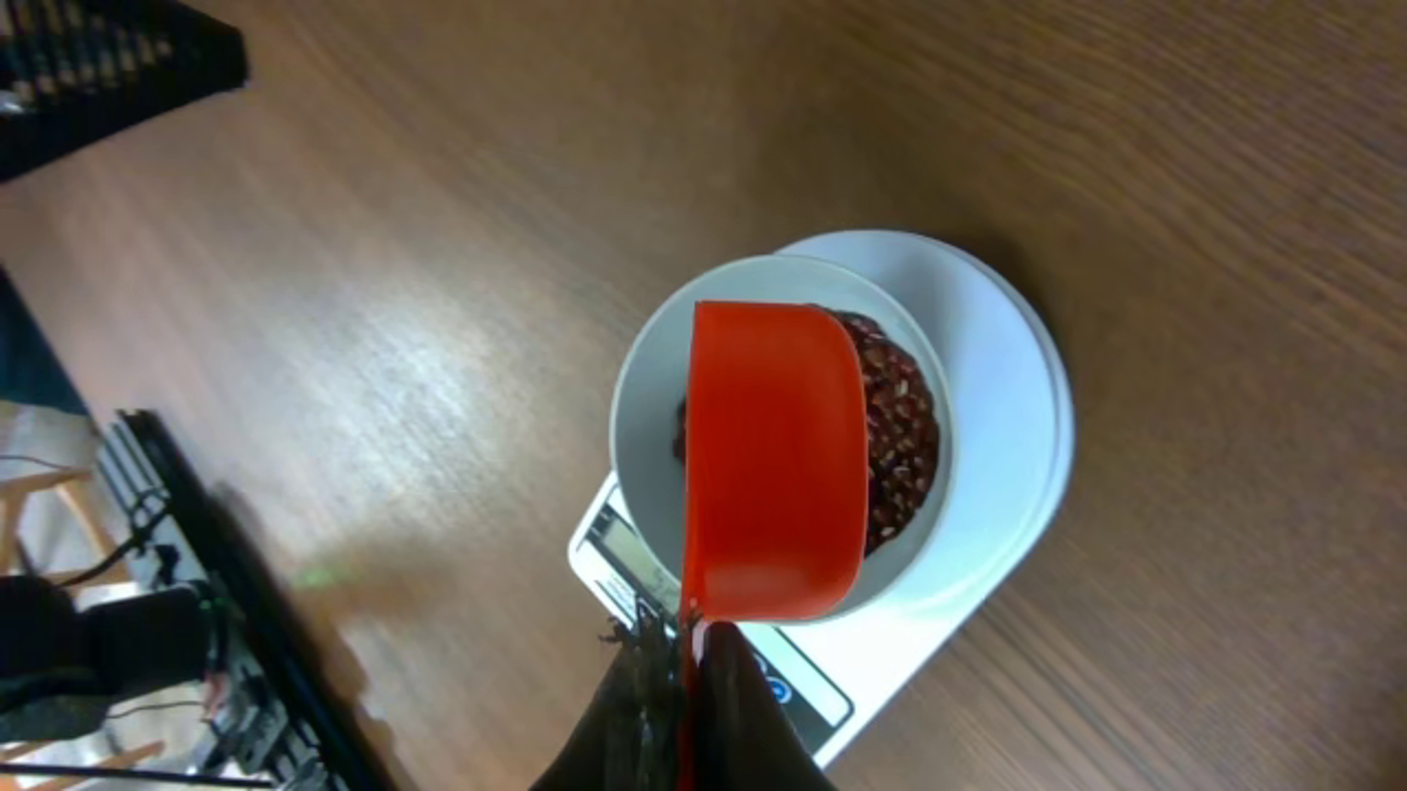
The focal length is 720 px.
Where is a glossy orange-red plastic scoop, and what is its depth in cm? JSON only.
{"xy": [774, 451], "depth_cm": 10.5}
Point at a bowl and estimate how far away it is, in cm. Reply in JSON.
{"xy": [770, 277], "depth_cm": 24.1}
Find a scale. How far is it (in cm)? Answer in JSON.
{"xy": [838, 662], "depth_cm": 28.3}
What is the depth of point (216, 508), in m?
0.527
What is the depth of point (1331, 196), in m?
0.230
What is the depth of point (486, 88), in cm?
40.4
